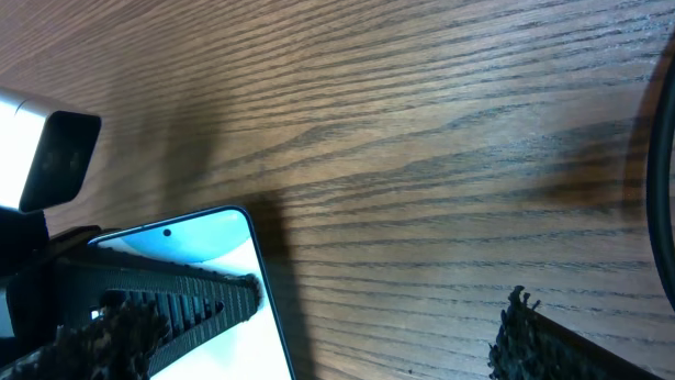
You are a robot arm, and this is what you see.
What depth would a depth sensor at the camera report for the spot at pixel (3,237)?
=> About 14.2 cm
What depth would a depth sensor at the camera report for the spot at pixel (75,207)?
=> About 32.2 cm
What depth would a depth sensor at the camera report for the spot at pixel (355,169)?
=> About 16.2 cm
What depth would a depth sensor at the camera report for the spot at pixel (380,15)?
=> About 14.4 cm
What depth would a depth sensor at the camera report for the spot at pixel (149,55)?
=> About 22.5 cm
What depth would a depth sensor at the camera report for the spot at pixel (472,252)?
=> About 14.2 cm
